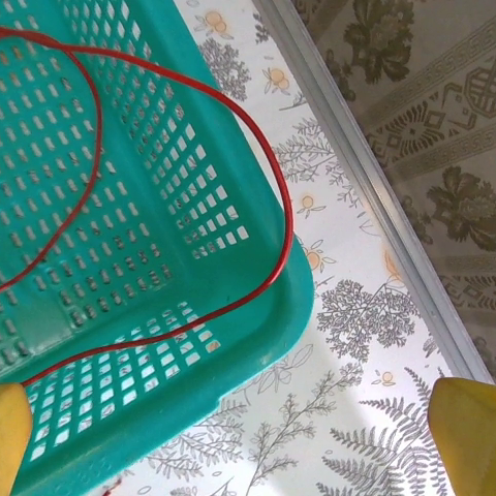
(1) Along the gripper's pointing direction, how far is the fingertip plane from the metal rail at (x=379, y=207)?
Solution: 26.9 cm
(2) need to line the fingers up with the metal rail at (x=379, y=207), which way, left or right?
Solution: right
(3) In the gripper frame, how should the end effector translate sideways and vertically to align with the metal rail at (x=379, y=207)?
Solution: 13.9 cm right, then 4.7 cm down
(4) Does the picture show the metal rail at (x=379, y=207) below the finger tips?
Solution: no
